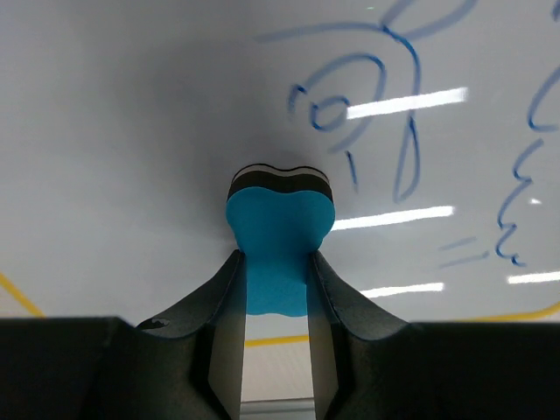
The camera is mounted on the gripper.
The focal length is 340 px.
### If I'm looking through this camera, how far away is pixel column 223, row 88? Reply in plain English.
It's about 12.3 cm away.

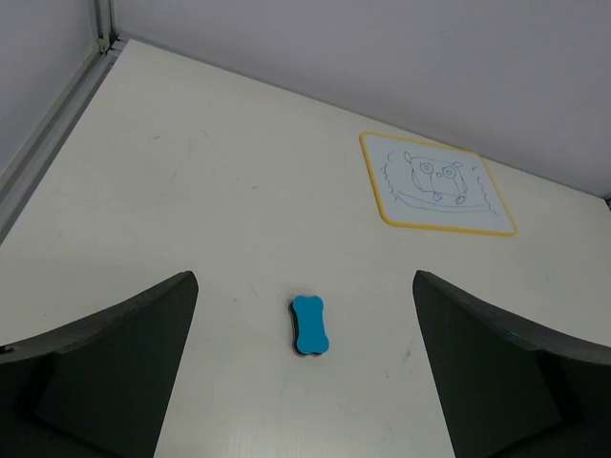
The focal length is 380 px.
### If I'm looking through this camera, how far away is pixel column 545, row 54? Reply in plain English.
It's about 63.7 cm away.

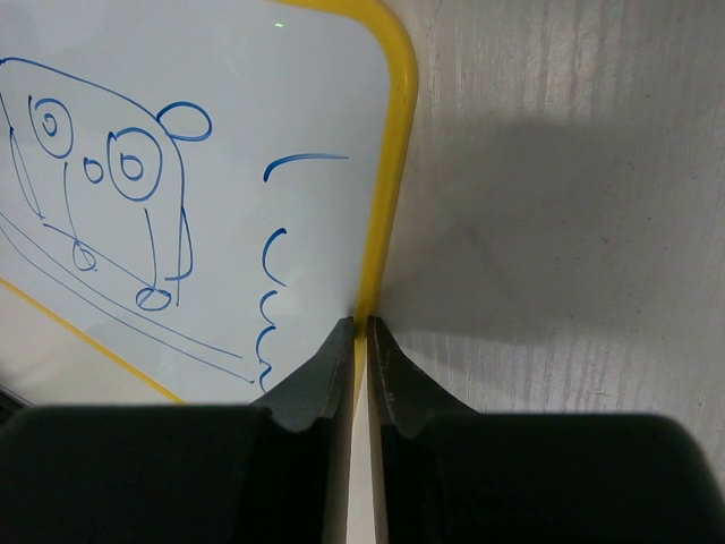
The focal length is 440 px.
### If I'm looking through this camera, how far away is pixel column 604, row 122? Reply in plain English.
It's about 9.6 cm away.

